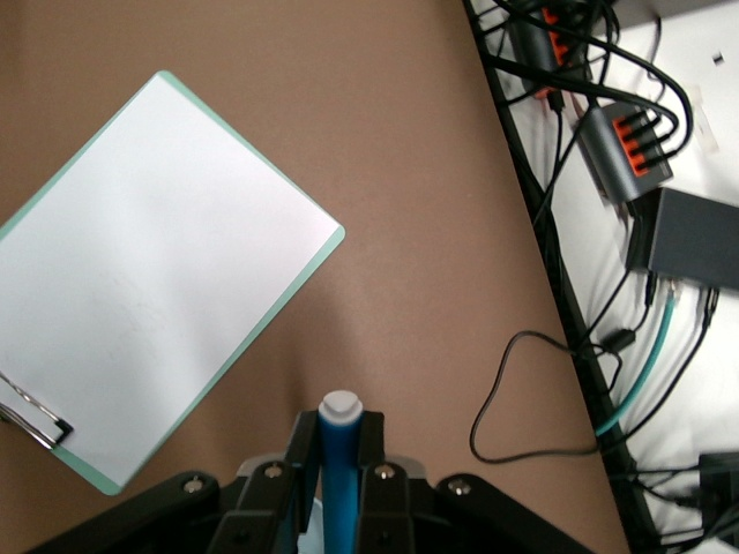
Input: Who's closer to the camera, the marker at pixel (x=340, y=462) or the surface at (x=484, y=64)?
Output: the marker at pixel (x=340, y=462)
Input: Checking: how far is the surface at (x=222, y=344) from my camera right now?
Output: 0.395 metres
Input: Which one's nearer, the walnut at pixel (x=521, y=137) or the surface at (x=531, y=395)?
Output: The camera can't see the walnut from here.
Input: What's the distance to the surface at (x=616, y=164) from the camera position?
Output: 0.428 metres
